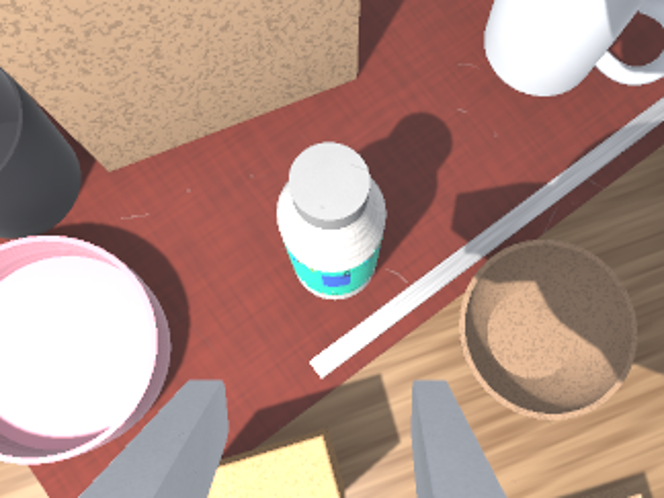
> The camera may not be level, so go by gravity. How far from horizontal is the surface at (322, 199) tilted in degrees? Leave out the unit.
0
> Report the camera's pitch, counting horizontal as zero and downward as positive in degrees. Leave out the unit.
76
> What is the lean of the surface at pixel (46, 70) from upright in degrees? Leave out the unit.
0
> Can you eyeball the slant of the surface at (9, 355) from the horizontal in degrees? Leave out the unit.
0
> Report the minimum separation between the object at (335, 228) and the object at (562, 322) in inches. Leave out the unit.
1.9
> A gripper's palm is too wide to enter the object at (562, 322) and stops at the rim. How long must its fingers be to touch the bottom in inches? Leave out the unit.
1.2
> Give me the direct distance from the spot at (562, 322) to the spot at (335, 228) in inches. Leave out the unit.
6.7
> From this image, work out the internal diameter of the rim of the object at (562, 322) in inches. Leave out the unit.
3.5
